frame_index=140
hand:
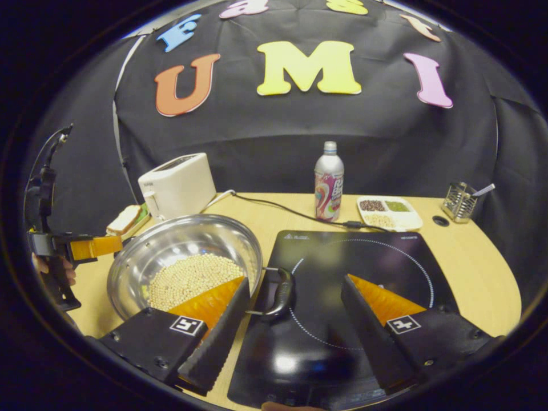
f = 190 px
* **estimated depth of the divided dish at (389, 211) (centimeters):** 41.1
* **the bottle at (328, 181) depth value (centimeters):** 38.1
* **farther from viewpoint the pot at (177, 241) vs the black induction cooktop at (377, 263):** pot
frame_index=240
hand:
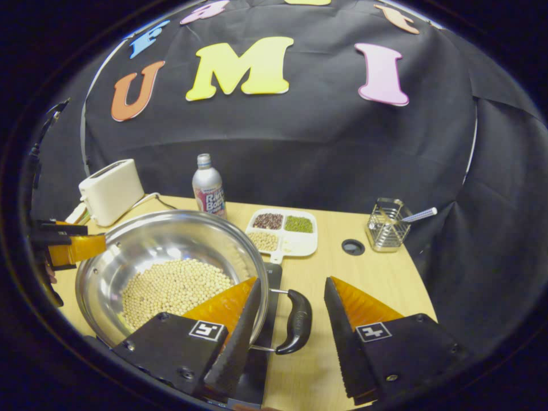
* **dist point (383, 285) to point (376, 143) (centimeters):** 47.1
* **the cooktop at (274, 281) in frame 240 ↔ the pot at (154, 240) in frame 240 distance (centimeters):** 21.9
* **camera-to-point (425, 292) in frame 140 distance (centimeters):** 16.0
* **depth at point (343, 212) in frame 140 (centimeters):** 45.9
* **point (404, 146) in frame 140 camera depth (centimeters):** 51.3
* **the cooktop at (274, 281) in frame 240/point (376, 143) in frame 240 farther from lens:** point (376, 143) in frame 240
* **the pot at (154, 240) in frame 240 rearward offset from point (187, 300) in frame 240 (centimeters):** 6.7
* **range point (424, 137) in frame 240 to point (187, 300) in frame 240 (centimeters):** 78.0
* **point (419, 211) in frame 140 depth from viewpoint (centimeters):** 40.1
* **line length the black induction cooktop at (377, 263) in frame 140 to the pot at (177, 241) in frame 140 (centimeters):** 37.7
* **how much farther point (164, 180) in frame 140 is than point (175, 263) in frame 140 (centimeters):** 5.9
